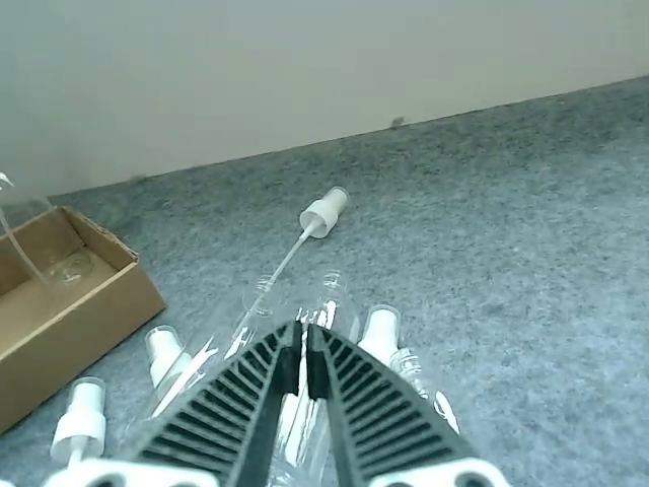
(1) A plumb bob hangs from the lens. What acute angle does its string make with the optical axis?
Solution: 52 deg.
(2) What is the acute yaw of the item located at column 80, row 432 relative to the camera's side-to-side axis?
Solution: 81 deg.
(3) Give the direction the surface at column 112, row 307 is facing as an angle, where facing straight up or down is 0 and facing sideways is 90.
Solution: 86 deg.
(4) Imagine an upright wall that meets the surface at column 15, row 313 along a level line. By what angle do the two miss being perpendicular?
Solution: 2 deg.
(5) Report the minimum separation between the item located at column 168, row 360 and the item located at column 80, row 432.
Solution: 0.03 metres.
